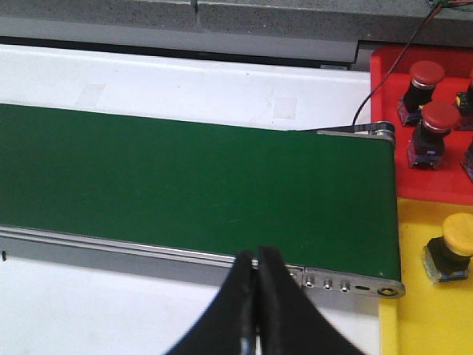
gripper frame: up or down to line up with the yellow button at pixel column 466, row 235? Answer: Shift down.
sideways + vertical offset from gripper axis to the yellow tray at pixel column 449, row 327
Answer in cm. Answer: Move 17.0 cm right and 18.2 cm down.
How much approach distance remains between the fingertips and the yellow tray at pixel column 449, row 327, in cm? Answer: About 18.6 cm along the axis.
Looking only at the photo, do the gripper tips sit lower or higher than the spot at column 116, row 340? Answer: In the photo, the gripper tips appear higher than the spot at column 116, row 340.
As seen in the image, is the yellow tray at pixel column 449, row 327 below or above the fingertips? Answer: The yellow tray at pixel column 449, row 327 appears below the fingertips in the image.
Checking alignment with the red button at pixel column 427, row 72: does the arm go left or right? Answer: It's right for the red button at pixel column 427, row 72.
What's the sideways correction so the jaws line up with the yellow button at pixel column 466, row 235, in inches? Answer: 6.7 in right or so.
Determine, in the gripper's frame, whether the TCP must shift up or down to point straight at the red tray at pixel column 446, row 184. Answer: You'd move down.
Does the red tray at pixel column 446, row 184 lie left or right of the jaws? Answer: Going by the photo, right.
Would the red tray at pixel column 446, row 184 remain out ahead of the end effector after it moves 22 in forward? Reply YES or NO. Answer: NO
